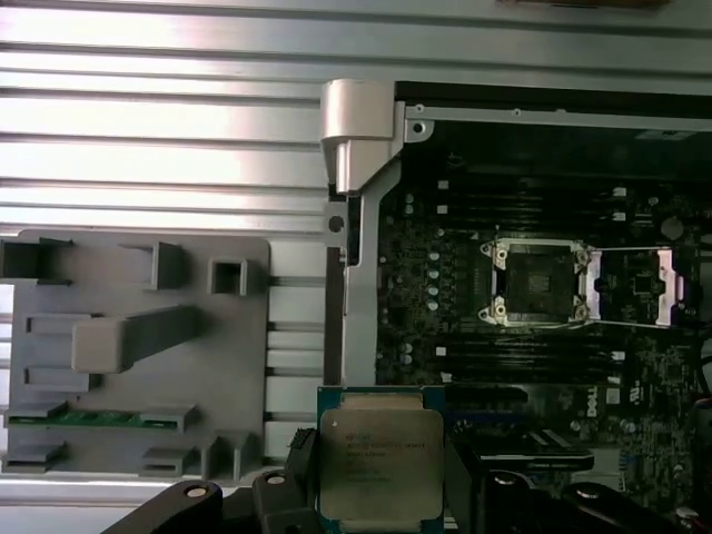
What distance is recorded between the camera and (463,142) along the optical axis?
0.271 meters

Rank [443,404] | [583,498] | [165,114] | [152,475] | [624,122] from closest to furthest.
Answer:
1. [583,498]
2. [443,404]
3. [624,122]
4. [152,475]
5. [165,114]

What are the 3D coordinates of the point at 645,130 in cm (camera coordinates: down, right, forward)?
(-7.5, 15.3, 22.9)

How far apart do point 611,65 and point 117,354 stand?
463mm

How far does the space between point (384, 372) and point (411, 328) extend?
43mm

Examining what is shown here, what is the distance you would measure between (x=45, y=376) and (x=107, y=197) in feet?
0.528

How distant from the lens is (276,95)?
389 millimetres

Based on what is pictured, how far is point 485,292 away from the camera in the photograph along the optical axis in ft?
1.223

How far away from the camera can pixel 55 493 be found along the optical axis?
38.1cm

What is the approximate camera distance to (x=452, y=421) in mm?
366

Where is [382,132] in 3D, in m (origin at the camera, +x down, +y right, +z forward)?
(-0.070, 0.014, 0.220)

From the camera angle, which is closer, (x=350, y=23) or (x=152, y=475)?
(x=152, y=475)

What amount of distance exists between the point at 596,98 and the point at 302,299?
0.862 feet

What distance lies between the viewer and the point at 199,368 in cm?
38.0

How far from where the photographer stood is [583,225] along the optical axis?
1.226 ft

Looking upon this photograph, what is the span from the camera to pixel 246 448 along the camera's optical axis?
36.0 cm

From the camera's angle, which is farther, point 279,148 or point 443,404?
point 279,148

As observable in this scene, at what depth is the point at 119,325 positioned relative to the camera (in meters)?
0.242

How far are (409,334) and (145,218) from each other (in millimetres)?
252

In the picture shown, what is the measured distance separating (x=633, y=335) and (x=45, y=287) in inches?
20.06

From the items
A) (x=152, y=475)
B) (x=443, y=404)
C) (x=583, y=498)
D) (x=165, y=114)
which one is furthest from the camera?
(x=165, y=114)

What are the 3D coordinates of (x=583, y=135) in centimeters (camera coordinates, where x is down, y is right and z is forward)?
(-7.7, 12.7, 24.3)

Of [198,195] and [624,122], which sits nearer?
[624,122]
